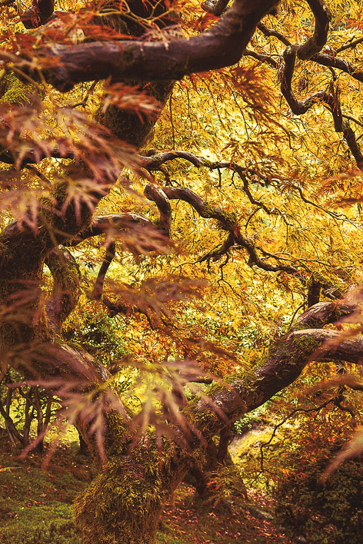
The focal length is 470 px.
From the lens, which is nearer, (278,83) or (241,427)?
(278,83)

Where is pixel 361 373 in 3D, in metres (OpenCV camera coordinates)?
(1.48, 0.82, 3.89)

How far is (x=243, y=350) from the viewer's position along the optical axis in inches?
244

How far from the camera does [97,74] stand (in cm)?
136

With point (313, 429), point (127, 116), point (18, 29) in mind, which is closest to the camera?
point (127, 116)

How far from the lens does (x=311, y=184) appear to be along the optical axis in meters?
4.11

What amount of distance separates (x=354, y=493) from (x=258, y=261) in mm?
3737

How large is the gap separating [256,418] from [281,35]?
716 centimetres

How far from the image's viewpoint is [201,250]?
485 cm

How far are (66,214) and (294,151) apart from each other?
273cm

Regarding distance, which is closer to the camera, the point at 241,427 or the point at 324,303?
the point at 324,303

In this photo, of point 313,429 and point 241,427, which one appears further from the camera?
point 241,427

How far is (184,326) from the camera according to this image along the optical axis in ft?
12.4

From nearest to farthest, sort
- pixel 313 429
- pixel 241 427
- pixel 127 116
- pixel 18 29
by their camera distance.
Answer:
pixel 127 116, pixel 18 29, pixel 313 429, pixel 241 427

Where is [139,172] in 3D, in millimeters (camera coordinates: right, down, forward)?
(-118, -281, 1291)

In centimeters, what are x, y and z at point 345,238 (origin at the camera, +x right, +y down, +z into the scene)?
(178, -37, 502)

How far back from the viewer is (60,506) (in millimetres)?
6073

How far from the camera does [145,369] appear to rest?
127cm

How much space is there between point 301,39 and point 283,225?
2087 millimetres

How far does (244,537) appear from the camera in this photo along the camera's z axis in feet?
22.9

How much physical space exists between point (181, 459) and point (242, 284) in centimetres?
205

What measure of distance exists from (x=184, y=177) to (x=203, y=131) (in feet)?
1.86

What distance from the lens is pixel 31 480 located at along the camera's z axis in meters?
7.01
